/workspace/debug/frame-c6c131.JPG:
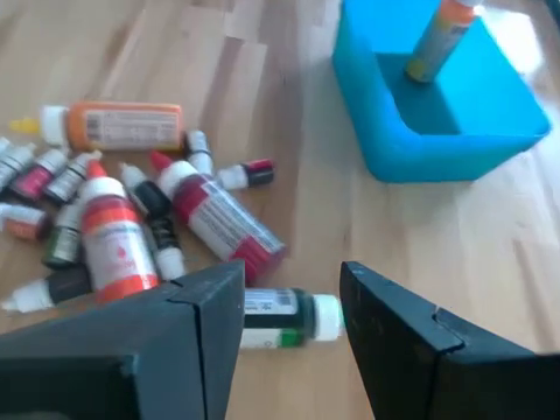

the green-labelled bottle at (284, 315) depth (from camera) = 21.3cm
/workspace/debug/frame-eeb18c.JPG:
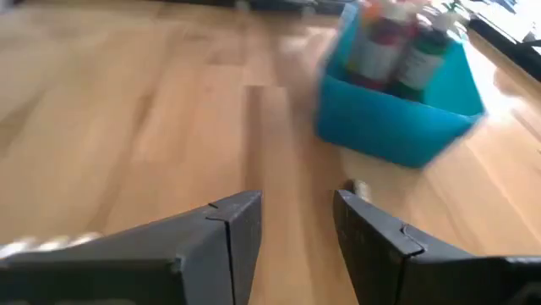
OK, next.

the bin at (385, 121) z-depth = 22.1cm
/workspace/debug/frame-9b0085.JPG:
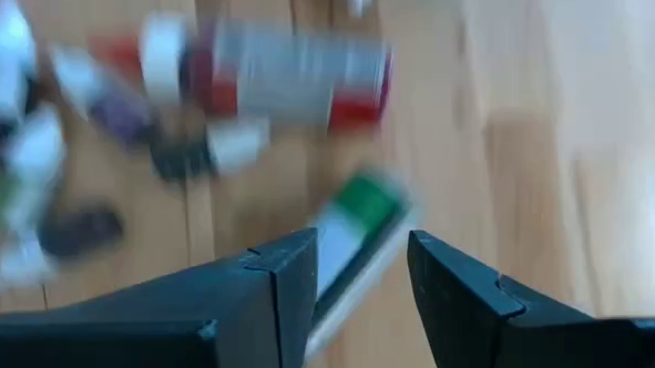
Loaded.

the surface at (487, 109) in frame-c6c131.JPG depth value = 33.6cm
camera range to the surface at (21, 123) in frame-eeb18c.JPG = 24.9cm
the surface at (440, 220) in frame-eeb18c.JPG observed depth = 22.2cm
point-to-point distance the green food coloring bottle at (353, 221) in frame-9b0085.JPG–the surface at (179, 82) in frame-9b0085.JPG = 9.3cm
